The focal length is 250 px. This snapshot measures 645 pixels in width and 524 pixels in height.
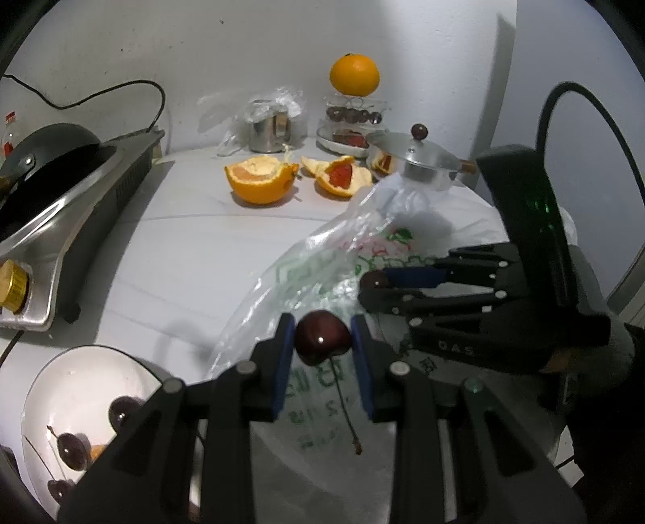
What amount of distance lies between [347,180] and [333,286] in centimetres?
18.8

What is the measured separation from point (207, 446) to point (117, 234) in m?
0.318

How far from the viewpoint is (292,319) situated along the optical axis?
118 mm

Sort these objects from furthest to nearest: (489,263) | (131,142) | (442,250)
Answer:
(131,142) → (442,250) → (489,263)

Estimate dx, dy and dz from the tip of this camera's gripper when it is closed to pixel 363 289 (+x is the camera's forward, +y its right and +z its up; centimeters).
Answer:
(6.1, 3.4, 1.2)

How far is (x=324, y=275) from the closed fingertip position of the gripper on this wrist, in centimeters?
5.7

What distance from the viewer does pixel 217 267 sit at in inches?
8.80

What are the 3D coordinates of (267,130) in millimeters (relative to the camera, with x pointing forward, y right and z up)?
(414, -100, 244)

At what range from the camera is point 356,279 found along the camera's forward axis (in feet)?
0.686

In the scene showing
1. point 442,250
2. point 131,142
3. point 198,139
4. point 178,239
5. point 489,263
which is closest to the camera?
point 489,263

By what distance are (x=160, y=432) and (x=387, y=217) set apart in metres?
0.176

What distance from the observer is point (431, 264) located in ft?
0.613

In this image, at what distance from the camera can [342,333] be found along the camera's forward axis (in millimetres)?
109

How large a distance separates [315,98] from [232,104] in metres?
0.190

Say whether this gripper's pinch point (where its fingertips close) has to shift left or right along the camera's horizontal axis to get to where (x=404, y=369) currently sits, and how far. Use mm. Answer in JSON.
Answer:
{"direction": "right", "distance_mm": 29}

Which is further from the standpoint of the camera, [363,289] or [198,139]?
[198,139]

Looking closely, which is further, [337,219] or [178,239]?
[178,239]

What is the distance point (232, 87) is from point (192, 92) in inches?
3.49

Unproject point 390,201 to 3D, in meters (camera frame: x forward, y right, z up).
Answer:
(0.166, 0.050, 0.042)

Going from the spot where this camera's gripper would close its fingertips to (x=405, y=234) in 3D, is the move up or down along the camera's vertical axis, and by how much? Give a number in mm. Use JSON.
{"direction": "up", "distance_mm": 55}

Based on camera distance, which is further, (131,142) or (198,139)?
(198,139)

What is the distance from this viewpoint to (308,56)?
0.407 m

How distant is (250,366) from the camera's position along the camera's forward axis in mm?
78

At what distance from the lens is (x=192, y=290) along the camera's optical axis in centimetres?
20.0

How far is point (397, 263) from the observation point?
0.721ft

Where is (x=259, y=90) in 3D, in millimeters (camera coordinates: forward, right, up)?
(435, -133, 369)

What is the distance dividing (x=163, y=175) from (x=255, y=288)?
355 mm
